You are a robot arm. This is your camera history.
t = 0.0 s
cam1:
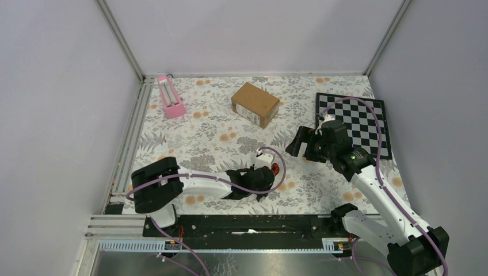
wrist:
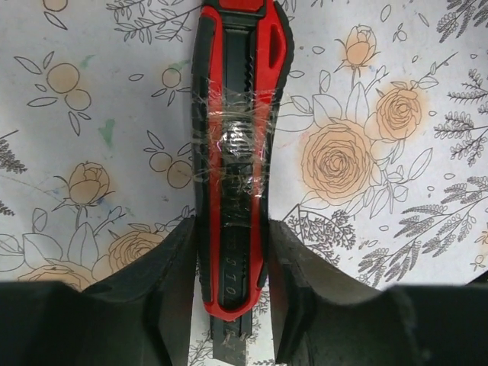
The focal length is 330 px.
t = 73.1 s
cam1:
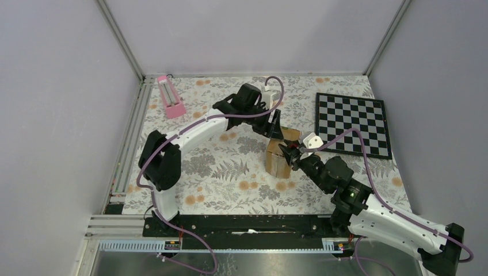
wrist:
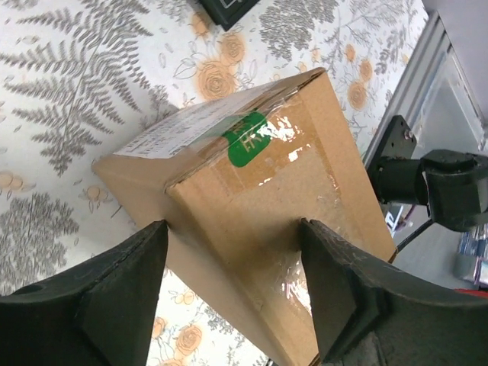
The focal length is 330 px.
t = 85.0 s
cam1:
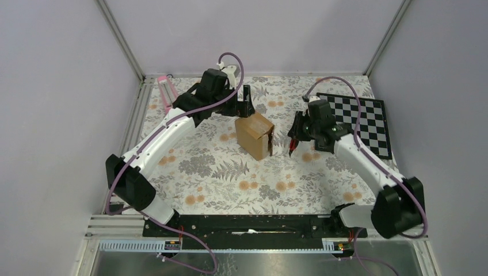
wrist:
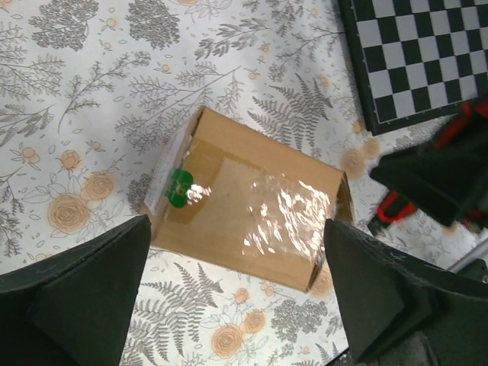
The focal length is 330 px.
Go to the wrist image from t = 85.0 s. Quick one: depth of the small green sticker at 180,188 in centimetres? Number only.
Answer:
20.1
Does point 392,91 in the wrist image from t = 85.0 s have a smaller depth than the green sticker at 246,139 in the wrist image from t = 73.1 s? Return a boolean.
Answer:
false
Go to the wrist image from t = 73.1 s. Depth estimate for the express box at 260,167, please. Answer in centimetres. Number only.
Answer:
13.2
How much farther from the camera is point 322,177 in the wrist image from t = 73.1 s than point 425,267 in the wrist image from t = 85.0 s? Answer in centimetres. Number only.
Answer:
6.0
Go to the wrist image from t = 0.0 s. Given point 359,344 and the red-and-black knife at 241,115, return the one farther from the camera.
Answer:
red-and-black knife at 241,115
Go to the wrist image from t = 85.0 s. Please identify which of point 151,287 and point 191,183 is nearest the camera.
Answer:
point 191,183
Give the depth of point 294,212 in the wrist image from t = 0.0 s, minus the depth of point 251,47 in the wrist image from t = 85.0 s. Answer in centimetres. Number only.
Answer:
-25.2
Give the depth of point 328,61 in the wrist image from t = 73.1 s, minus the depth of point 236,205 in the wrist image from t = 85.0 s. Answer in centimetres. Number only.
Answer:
19.8
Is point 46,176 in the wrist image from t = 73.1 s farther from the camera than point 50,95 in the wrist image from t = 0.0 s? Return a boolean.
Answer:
true
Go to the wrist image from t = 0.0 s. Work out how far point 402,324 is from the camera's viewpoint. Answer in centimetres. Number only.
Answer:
4.0
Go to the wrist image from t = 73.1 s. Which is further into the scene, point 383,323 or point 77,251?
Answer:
point 77,251
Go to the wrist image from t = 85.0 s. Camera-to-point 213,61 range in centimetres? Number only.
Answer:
39.6
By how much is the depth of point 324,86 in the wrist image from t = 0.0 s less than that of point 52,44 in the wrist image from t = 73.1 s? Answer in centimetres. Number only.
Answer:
8.3
